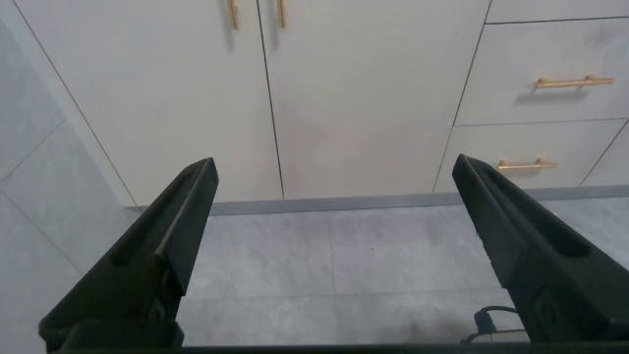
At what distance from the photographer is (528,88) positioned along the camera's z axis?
0.691 meters

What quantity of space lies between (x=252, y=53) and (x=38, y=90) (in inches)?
16.85

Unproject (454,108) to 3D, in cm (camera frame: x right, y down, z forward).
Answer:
(32.0, -16.5, 71.5)

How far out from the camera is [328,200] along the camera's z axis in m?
0.988

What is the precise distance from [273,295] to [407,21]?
0.682 m

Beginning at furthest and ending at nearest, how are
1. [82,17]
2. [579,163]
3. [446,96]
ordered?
[579,163] > [446,96] > [82,17]

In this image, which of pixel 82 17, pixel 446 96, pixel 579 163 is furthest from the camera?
pixel 579 163

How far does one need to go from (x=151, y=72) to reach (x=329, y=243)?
616 millimetres

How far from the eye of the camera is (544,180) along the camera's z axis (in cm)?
89.8

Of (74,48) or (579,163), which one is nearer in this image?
(74,48)

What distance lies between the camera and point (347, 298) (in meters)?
0.795

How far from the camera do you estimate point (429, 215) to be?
980mm

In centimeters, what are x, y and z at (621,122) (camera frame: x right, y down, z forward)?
(76.4, -14.6, 77.4)

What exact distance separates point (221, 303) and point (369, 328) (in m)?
0.365

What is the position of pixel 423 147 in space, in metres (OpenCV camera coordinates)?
(0.273, -0.086, 0.788)

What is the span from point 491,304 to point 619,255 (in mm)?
429

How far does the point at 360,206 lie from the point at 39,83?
2.749 ft

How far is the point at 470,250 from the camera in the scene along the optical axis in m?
0.882

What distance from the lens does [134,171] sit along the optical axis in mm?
804

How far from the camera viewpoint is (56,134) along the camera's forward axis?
658 mm

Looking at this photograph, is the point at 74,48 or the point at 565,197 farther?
the point at 565,197

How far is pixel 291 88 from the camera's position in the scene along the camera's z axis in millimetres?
666
